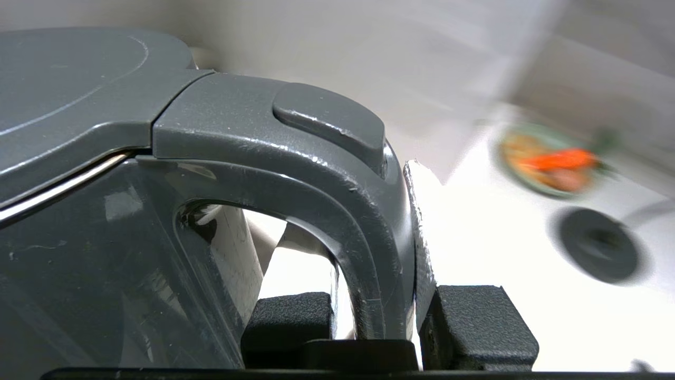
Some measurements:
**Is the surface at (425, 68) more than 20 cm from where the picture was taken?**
Yep

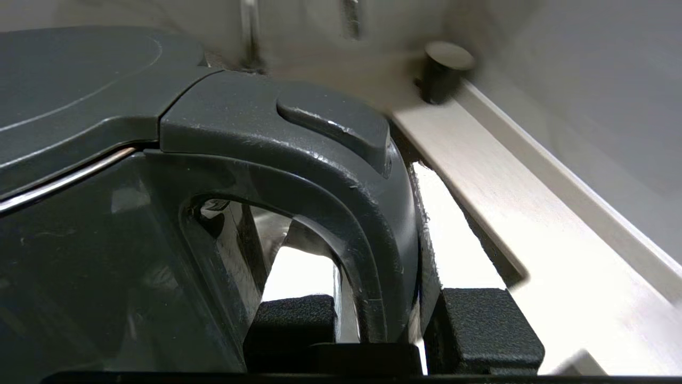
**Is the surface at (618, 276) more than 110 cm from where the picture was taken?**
Nope

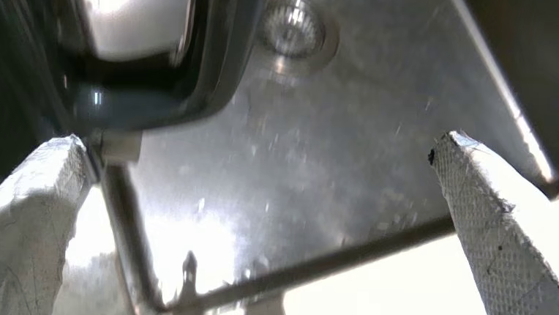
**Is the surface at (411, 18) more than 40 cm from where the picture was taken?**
Yep

